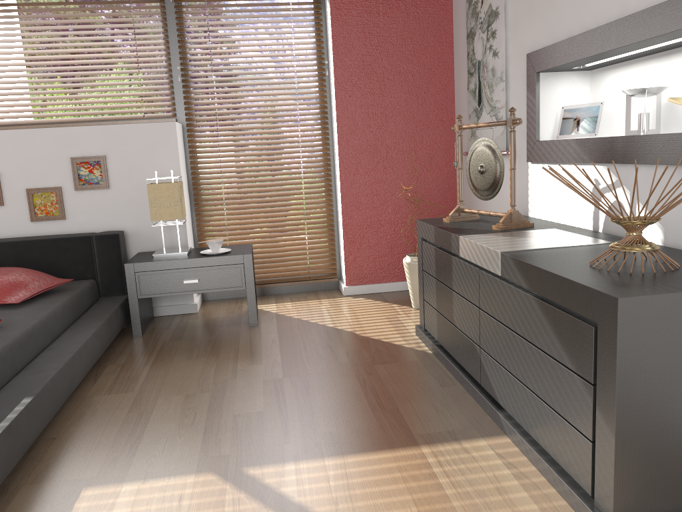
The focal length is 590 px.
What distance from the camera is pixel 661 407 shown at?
54.2 inches

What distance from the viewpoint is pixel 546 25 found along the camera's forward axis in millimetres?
2646

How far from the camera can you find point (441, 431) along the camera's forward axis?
2.03m

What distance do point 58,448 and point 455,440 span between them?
1.37 m

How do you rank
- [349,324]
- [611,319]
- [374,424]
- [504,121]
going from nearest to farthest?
[611,319] < [374,424] < [504,121] < [349,324]

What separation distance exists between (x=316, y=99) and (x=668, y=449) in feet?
10.4

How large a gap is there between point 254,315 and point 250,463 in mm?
1566

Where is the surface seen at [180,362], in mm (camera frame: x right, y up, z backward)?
(-783, -517, -2874)

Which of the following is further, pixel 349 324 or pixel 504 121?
pixel 349 324

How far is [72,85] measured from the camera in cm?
374

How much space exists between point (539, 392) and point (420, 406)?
0.59 m

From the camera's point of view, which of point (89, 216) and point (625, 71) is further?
point (89, 216)

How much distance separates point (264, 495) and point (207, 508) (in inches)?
6.4

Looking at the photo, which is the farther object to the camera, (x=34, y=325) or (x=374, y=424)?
(x=34, y=325)

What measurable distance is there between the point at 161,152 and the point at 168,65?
2.01 feet

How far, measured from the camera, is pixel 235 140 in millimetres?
3924

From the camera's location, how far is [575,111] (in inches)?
105

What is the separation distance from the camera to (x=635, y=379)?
1355 mm

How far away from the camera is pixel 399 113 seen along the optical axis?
388 cm

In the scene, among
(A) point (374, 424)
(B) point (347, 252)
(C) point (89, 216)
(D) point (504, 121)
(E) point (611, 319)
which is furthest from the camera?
(B) point (347, 252)

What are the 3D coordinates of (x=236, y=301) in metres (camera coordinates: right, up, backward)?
(-0.71, -0.31, -4.04)

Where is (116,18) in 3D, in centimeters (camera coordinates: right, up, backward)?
(-141, 150, -373)

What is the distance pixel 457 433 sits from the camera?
2.01m
